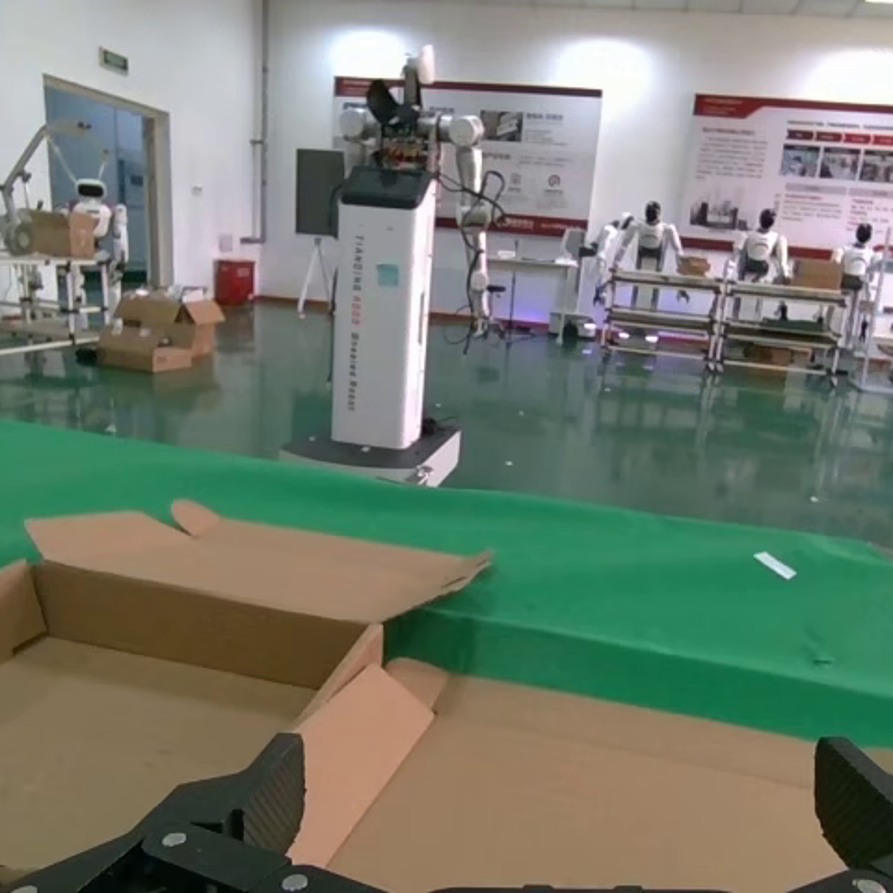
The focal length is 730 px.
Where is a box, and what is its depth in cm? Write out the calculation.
Position in the image: (812, 274)
Opposite edges: (796, 272), (842, 277)
Apparent size = √((842 - 796)² + (277 - 272)²) = 46 px
Actual size ≈ 35.7 cm
Distance = focal length × actual size / apparent size = 730 × 35.7 / 46 = 566.5 cm
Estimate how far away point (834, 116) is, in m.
6.012
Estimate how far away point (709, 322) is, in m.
6.095
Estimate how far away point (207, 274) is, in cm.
645.0
